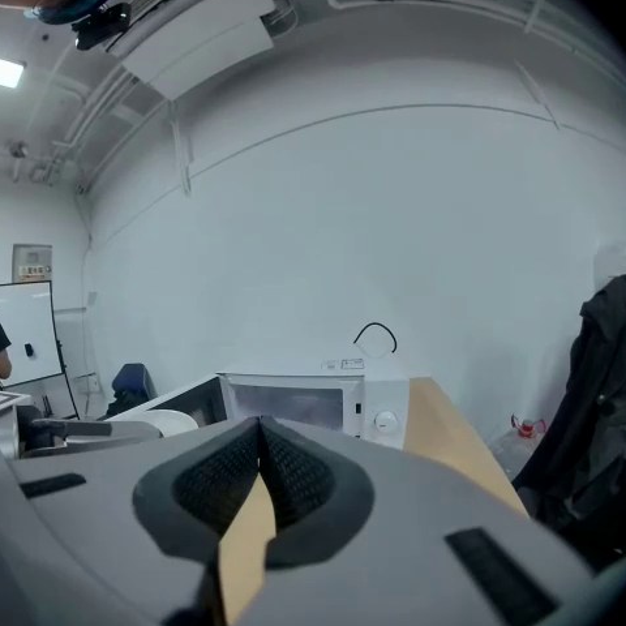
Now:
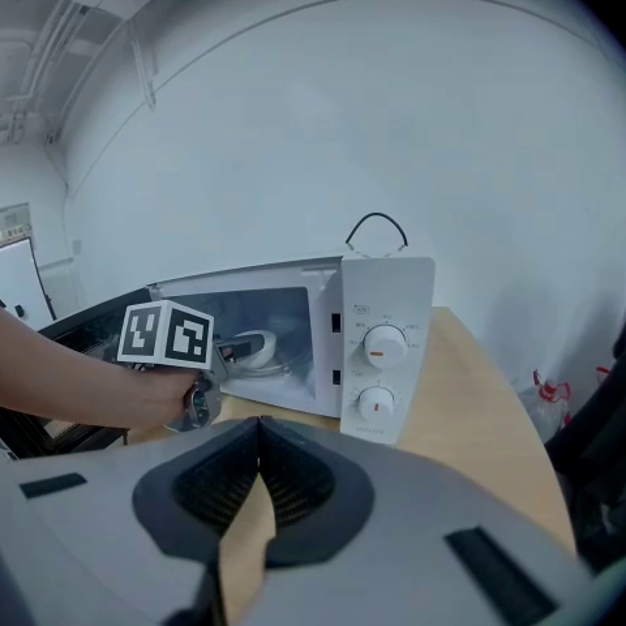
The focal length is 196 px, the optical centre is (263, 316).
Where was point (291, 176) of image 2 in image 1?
[306, 276]
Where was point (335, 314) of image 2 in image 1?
[358, 404]
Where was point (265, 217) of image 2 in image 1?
[283, 306]
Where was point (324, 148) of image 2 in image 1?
[333, 255]
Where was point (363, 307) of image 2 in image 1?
[375, 401]
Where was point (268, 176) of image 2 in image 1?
[287, 274]
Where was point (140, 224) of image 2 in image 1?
[165, 294]
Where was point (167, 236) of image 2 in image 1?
[192, 310]
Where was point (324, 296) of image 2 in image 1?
[352, 394]
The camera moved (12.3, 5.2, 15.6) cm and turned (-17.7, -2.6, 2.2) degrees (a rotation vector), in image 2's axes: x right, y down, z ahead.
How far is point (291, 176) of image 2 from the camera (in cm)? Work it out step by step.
Match in image 1: (306, 276)
Lens distortion: too large to triangulate
Depth ≈ 61.4 cm
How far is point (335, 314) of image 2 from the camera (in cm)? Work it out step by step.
Match in image 1: (358, 404)
Lens distortion: too large to triangulate
Depth ≈ 20.4 cm
